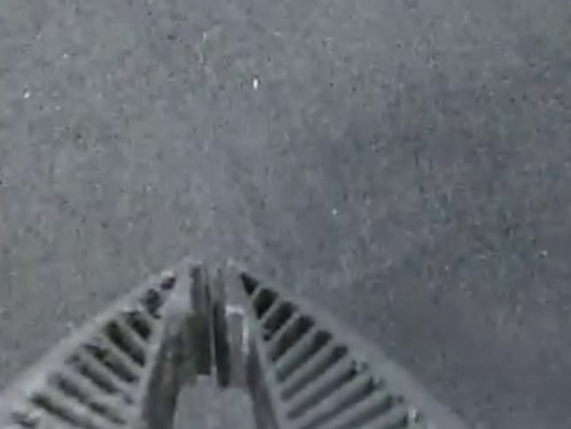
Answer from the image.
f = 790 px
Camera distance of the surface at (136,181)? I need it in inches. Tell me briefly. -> Looks like 6.4 inches.
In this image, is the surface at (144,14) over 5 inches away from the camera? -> yes
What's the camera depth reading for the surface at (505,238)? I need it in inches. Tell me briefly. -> About 6.1 inches from the camera.
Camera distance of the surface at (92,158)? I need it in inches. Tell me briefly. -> Its depth is about 6.4 inches.
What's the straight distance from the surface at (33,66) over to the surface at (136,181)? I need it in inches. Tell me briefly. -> 1.3 inches
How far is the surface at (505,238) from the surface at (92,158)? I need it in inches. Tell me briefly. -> roughly 3.3 inches
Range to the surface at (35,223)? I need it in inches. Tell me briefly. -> It's about 6.4 inches away.
